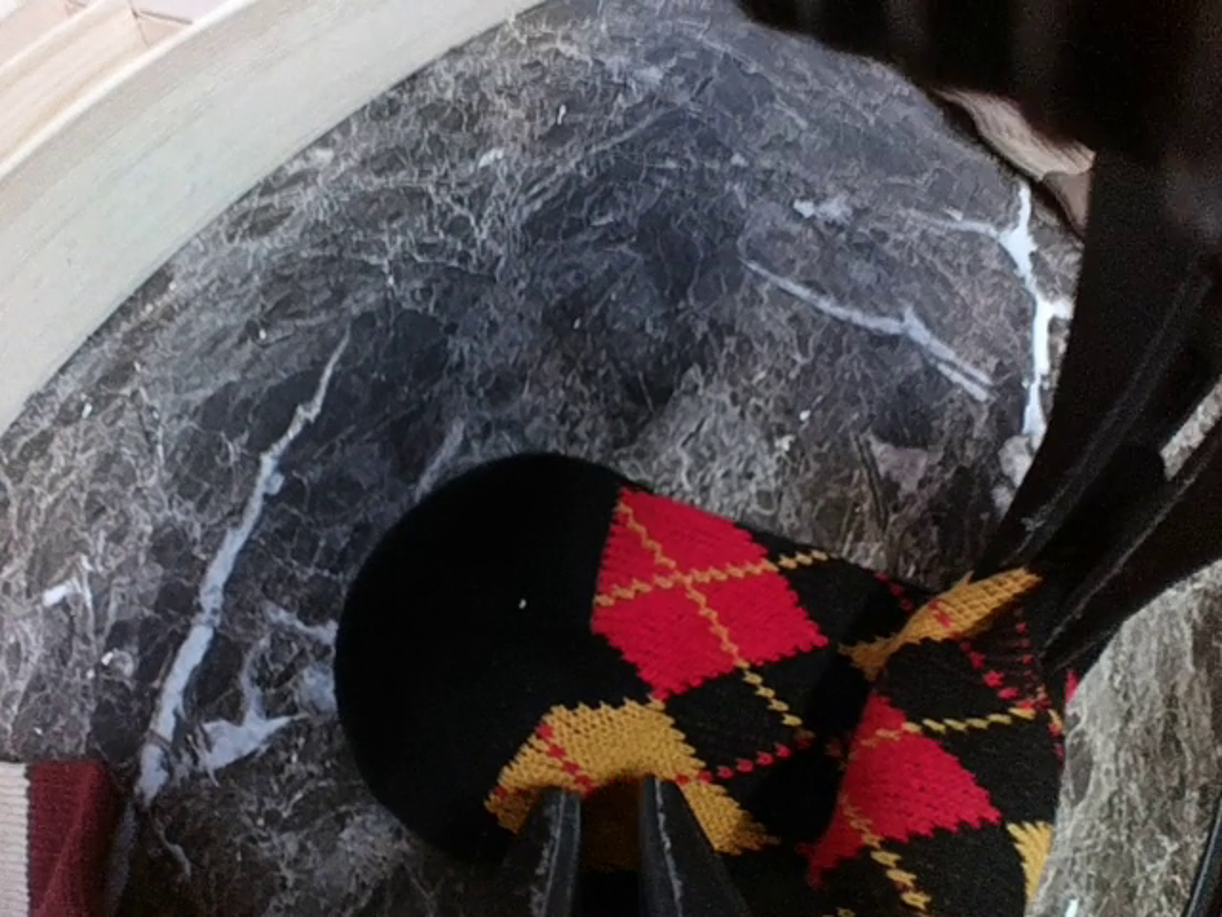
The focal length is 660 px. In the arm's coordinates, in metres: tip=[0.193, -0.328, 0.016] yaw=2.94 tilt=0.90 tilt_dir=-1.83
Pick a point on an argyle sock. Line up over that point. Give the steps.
Argyle sock: at (558, 625)
Going straight down, the gripper lands at: (605, 806)
Gap right in the picture ≈ -0.008 m
Gap up in the picture ≈ 0.029 m
Picture right, in the arm's axes = (cos(yaw), sin(yaw)) = (cos(2.94), sin(2.94)) = (-0.980, 0.200)
Picture up, in the arm's axes = (-sin(yaw), cos(yaw)) = (-0.200, -0.980)
Move = gap right × picture right + gap up × picture up = -0.008 × (-0.980, 0.200) + 0.029 × (-0.200, -0.980) = (0.002, -0.030) m
Target = tip + move = (0.193, -0.328) + (0.002, -0.030) = (0.195, -0.358) m
Length of the move = √(0.002² + (-0.030)²) = 0.030 m
Already lined up (within 0.02 m)? 0.030 ≥ 0.02, so no
